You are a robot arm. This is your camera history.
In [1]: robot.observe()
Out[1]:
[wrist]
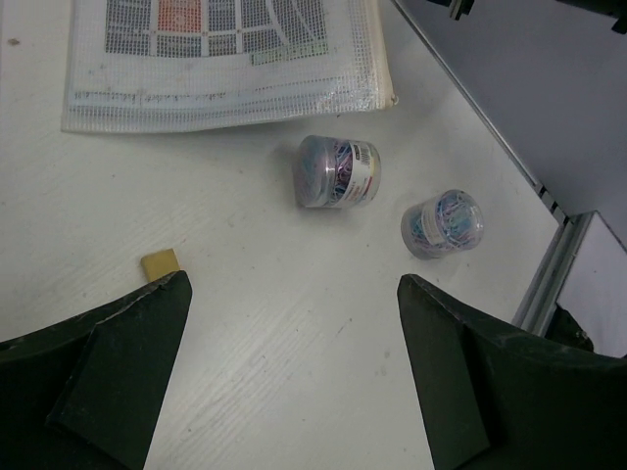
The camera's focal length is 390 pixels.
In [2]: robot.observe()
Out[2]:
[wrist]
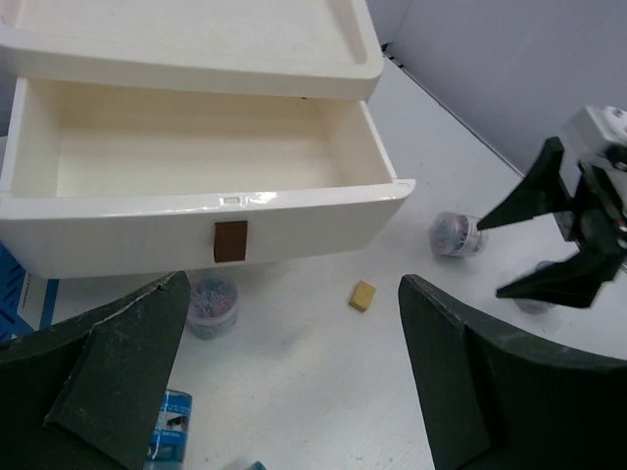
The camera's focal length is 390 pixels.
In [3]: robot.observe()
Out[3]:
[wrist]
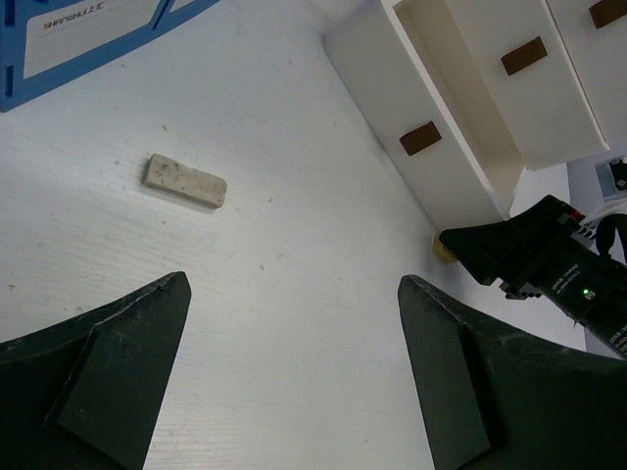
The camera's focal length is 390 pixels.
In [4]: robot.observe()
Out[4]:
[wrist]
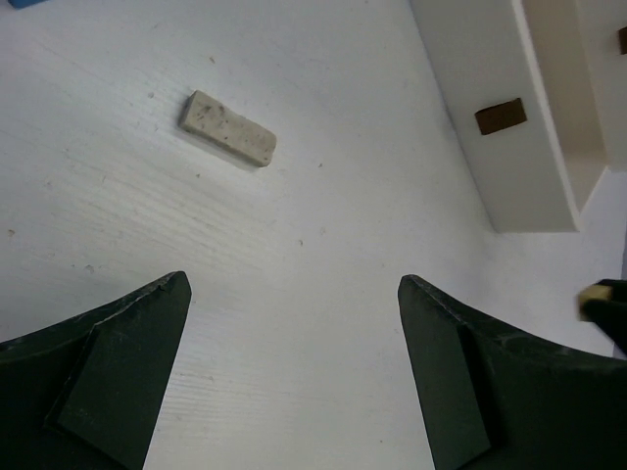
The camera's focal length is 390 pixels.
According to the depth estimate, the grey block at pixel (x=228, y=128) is 21 centimeters from the camera.
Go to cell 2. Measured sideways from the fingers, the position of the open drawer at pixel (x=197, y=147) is 9 centimeters to the left.
